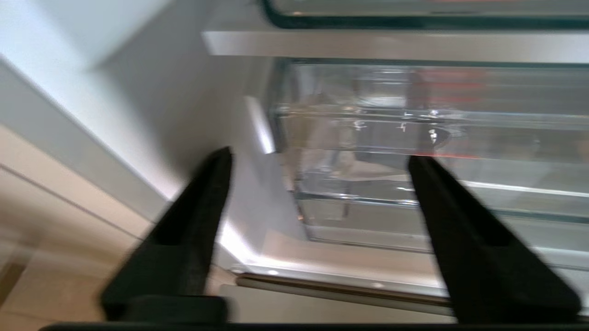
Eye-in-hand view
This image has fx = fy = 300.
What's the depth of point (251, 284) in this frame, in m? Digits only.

0.257

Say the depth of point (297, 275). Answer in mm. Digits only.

256

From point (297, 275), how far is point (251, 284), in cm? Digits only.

4.1

